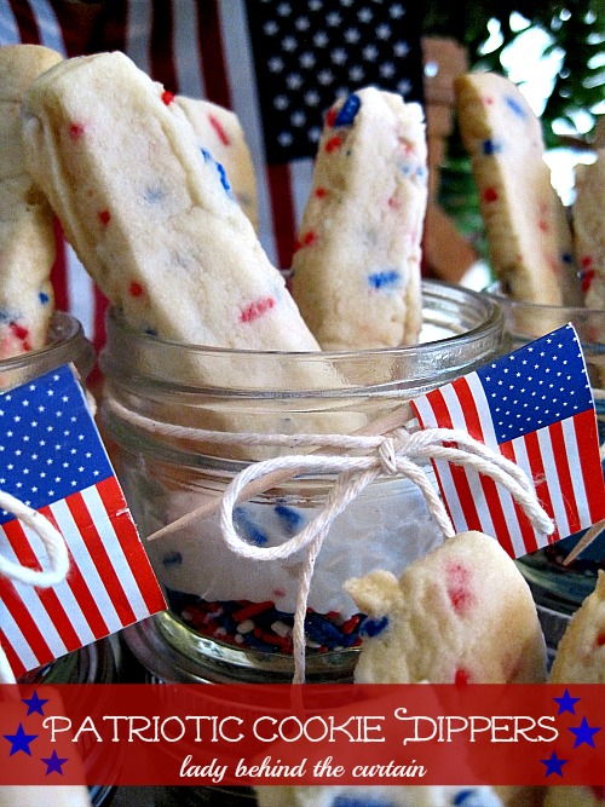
Operator: What's the range from the camera to the cookie stick located at column 151, row 209 (inches)? Use a full sentence.
Robot: The camera is separated from the cookie stick located at column 151, row 209 by 8.2 inches.
Operator: how about the spot at pixel column 245, row 621, is it farther than 20 inches from the camera
Yes or no?
Robot: No.
Operator: is the glass mason jar located at column 275, row 401 further away than 10 inches from cam
Yes or no?
Robot: No.
Operator: Depth estimate for the spot at pixel column 41, row 114, please. (Unit: inches) Use a full sentence.
Robot: Looking through the camera, the spot at pixel column 41, row 114 is about 8.0 inches away.
Operator: What's the distance to the spot at pixel column 208, row 189 from the camera position (inches)? Use a full sentence.
Robot: The range from the camera to the spot at pixel column 208, row 189 is 8.3 inches.
